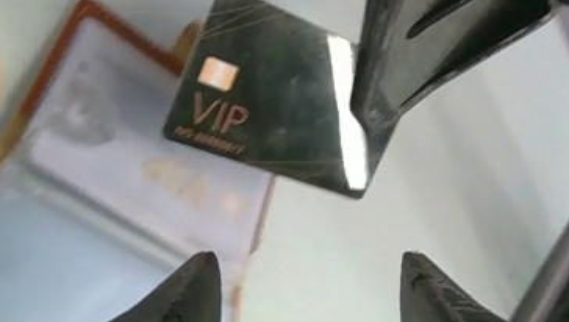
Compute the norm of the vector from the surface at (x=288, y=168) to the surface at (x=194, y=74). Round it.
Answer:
2 inches
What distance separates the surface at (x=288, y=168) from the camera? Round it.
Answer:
10 inches
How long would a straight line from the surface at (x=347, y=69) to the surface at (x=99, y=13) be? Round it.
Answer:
4 inches
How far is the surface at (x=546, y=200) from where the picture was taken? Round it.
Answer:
19 inches
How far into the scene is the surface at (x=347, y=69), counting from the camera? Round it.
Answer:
10 inches
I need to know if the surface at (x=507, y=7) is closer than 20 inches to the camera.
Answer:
yes
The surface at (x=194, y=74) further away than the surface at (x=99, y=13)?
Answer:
no
